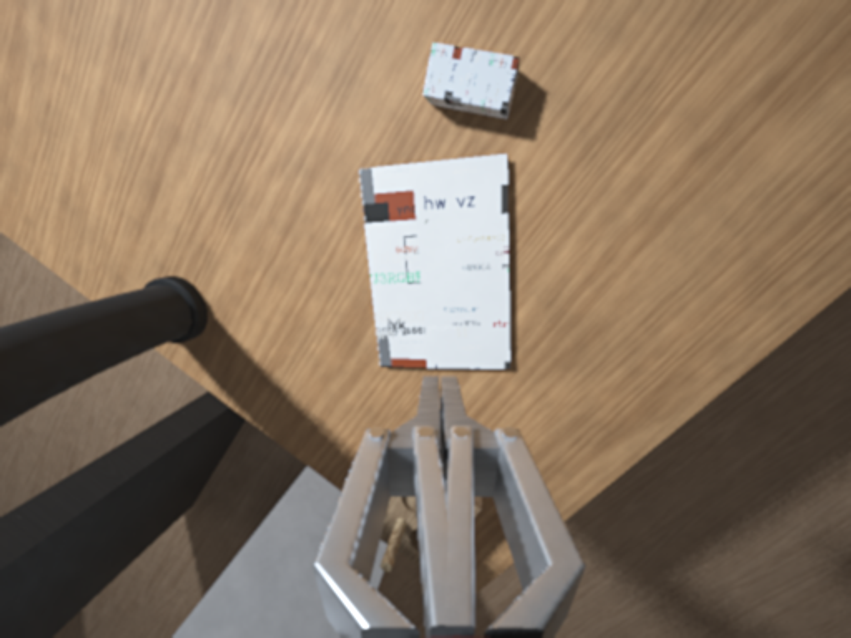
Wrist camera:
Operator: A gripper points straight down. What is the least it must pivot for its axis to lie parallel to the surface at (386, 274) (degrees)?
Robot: 90
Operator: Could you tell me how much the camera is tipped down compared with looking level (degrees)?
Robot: 70
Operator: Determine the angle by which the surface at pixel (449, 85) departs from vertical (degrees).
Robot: 90
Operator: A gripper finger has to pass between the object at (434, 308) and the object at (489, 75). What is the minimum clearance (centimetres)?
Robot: 3.3
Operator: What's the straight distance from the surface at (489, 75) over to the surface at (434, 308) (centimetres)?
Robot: 22.9
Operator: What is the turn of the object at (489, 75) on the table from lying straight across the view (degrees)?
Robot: 12
